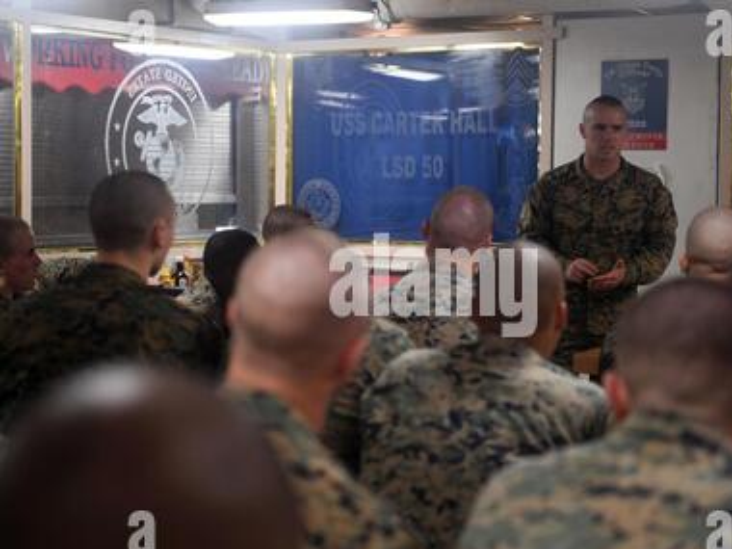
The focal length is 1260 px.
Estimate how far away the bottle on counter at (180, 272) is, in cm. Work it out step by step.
Edge pixels: (177, 260), (182, 288)
Real size: about 15.2 cm
Size in the image = sqrt((182 - 177)^2 + (288 - 260)^2) = 28 px
Depth = focal length * real size / size in the image = 1260 * 15.2 / 28 = 684.0 cm
